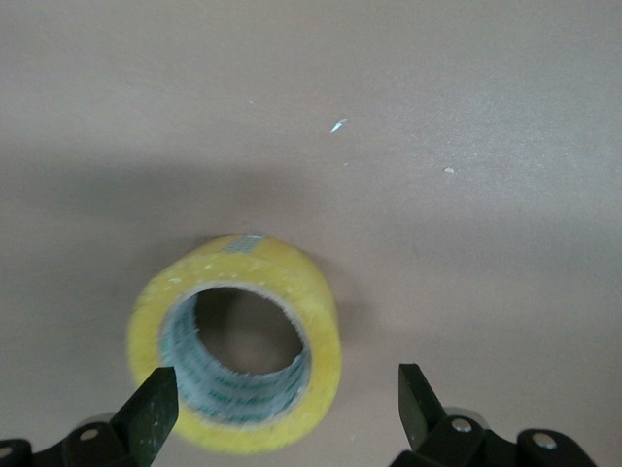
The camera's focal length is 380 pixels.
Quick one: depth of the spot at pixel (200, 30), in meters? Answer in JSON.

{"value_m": 0.194}

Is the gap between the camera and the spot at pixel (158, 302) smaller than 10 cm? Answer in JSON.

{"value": false}

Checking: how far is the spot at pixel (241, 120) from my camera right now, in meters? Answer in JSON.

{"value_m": 0.200}

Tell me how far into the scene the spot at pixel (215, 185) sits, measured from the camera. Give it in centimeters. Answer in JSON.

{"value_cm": 20.6}

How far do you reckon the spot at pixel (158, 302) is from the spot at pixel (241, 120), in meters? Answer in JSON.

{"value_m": 0.102}

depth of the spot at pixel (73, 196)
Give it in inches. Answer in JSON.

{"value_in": 8.4}

